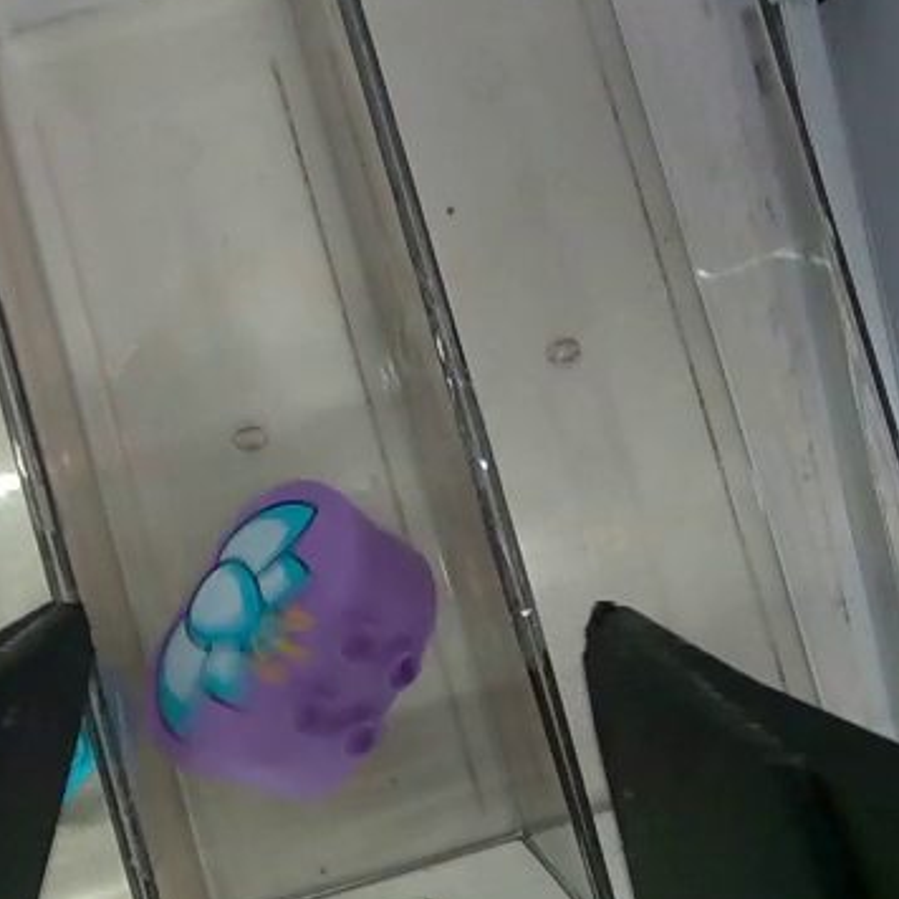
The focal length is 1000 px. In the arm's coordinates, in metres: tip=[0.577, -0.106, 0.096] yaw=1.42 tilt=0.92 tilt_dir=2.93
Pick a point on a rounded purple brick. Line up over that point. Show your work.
Rounded purple brick: at (294, 645)
Where the gripper would land: (319, 606)
Gap right in the picture ≈ -0.005 m
Gap up in the picture ≈ -0.007 m
Picture right, in the arm's axes = (cos(yaw), sin(yaw)) = (cos(1.42), sin(1.42)) = (0.150, 0.989)
Picture up, in the arm's axes = (-sin(yaw), cos(yaw)) = (-0.989, 0.150)
Move = gap right × picture right + gap up × picture up = -0.005 × (0.150, 0.989) + (-0.007) × (-0.989, 0.150) = (0.006, -0.006) m
Goal = tip + move = (0.577, -0.106) + (0.006, -0.006) = (0.583, -0.112) m
Distance to move = √(0.006² + (-0.006)²) = 0.008 m
Lined up before the move (within 0.02 m)? 0.008 < 0.02, so yes
